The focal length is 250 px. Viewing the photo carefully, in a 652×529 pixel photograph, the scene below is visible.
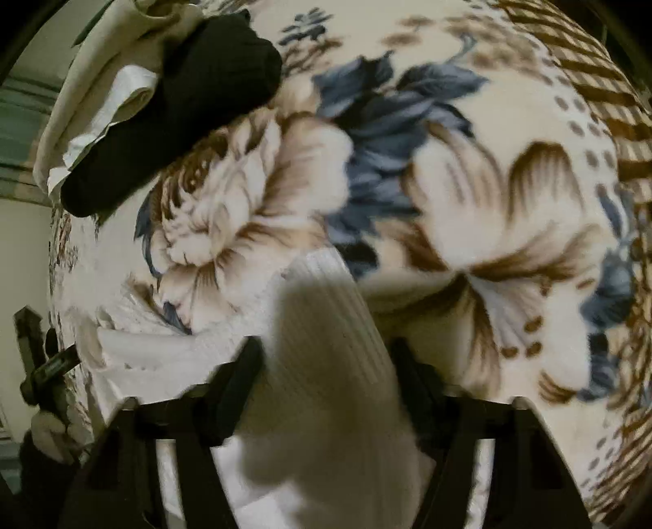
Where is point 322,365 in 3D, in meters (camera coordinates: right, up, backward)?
(-0.002, -0.042, -0.115)

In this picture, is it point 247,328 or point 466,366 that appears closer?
point 466,366

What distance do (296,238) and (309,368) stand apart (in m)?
0.067

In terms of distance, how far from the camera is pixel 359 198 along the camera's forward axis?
11.9 cm

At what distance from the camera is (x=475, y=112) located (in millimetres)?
95

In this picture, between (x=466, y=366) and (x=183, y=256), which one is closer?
(x=466, y=366)

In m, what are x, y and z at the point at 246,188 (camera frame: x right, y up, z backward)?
(-0.050, 0.055, -0.144)

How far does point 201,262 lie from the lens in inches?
6.25

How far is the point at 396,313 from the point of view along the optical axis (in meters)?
0.114

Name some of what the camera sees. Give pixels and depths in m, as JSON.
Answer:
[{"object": "blanket", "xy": [469, 183], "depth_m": 0.098}]

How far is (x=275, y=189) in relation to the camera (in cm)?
13.7

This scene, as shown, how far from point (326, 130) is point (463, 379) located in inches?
5.93

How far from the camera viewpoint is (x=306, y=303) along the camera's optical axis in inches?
4.81

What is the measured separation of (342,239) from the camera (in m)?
0.122

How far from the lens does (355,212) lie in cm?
12.0

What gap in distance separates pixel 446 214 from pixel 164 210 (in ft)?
0.689

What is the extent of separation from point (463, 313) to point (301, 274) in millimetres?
81
